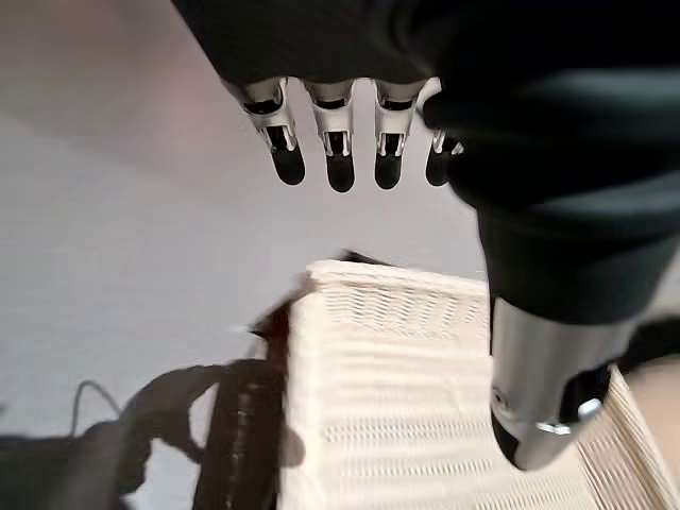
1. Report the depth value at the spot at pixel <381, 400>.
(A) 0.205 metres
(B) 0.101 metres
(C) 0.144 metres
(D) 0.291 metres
D
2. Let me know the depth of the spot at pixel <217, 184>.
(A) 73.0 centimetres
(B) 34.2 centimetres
A
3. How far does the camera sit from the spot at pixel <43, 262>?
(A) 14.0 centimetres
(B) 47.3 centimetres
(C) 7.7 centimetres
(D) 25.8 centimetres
B
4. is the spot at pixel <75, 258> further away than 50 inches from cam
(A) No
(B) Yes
A
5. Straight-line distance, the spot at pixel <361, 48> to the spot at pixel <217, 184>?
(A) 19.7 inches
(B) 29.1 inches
B
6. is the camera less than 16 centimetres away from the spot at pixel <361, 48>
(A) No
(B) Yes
B
